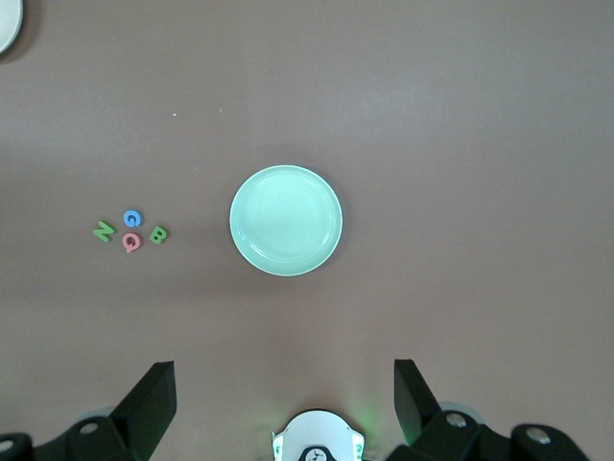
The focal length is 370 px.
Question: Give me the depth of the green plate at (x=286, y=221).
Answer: About 0.678 m

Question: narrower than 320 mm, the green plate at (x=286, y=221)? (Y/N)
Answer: Y

